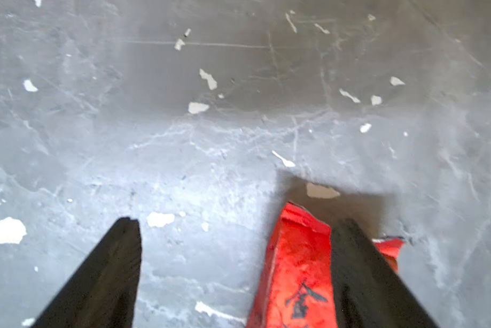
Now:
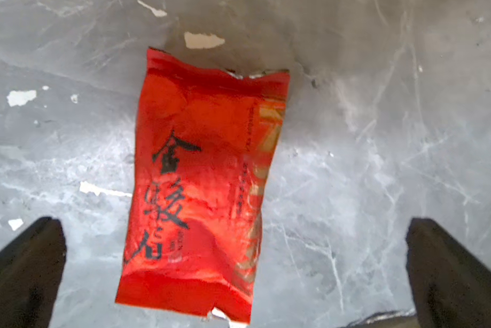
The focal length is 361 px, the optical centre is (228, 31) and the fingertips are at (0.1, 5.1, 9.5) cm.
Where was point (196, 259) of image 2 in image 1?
out of view
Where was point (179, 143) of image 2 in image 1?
[309, 292]
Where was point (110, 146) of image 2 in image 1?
[228, 273]
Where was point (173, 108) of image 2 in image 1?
[304, 258]
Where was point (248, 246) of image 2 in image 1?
out of view
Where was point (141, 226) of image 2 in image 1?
out of view
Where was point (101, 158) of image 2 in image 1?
[218, 283]
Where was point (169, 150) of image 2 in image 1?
[300, 298]
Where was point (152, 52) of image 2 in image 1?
[288, 204]
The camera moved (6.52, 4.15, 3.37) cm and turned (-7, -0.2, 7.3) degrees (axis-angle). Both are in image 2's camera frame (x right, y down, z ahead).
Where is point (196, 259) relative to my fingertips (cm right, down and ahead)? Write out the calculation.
In image 1: out of view, so can't triangulate
Estimated depth ~ 14.0 cm
Right of the camera ~ -1.2 cm
Down from the camera ~ 8.3 cm
From the fingertips = (right, down, depth) - fingertips = (-1.2, 8.3, 14.0) - (0.1, 5.1, 9.5) = (-1.3, 3.2, 4.5) cm
Between the fingers? no
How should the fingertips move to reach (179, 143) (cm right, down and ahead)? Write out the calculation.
In image 1: (309, 292)
Lens distortion: small
Corrected for the turn = (309, 292) rotated by (7, 0.2, -7.3) degrees = (332, 219)
Disparity in x = 332 - 179 = 153 px
Pixels from centre = 332 - 228 = 104 px
Depth = (focal length * move right - pixels from centre * move ahead) / disparity = (361 * 6.52 - 104 * 3.37) / 153 = (2353.72 - 350.48) / 153 = 2003.24 / 153 = 13.1 cm
Right of the camera ~ -1.8 cm
Down from the camera ~ 3.8 cm
From the fingertips = (right, down, depth) - fingertips = (-1.8, 3.8, 13.1) - (0.1, 5.1, 9.5) = (-1.9, -1.3, 3.6) cm
Between the fingers? no
